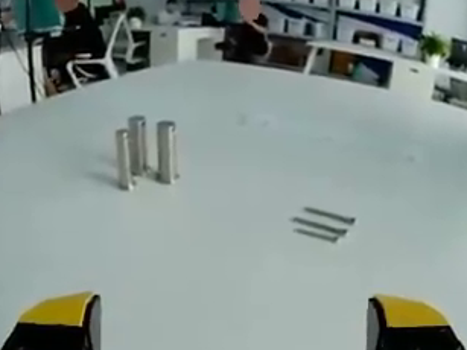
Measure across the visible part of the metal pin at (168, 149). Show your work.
Physical span ≈ 6.8 cm
Edges: (168, 120), (168, 183)
Span in the image = 183 - 120 = 63 px
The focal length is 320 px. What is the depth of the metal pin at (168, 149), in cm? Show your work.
Depth = focal length * physical span / span in the image = 320 * 6.8 / 63 = 34.5 cm
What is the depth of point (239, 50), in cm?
426.5
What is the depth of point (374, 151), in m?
0.457
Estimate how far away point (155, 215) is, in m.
0.289
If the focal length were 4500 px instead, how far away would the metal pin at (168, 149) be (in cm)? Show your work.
Depth = focal length * physical span / span in the image = 4500 * 6.8 / 63 = 485.7 cm
